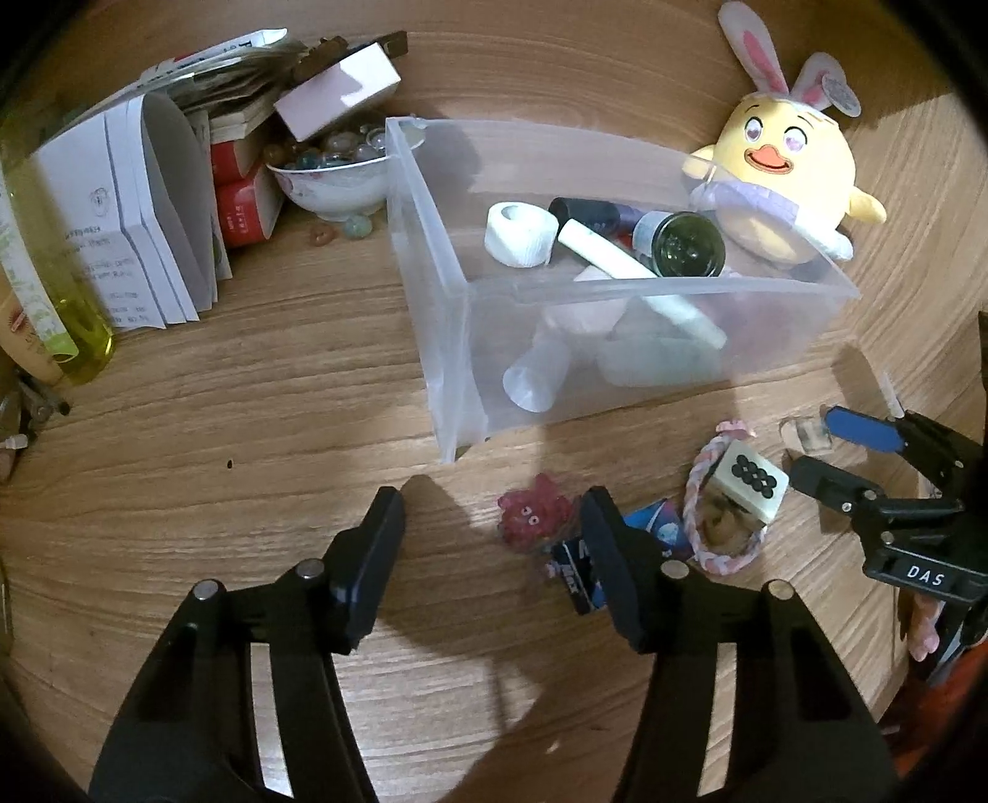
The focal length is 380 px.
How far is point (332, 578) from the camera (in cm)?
7.0
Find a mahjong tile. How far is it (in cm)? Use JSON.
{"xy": [751, 479], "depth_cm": 12.6}
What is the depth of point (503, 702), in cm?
9.1
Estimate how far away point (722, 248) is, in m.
0.157
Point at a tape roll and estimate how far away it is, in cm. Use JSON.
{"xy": [519, 233], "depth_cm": 18.6}
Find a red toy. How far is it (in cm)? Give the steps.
Location: (533, 508)
Opposite edges: (519, 489), (550, 541)
Apparent size = √((550 − 519)² + (541 − 489)²) = 61 px
Real size ≈ 2.2 cm
Distance = focal length × real size / apparent size = 380 × 2.2 / 61 = 13.7 cm
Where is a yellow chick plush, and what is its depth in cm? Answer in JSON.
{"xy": [785, 180], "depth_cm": 20.7}
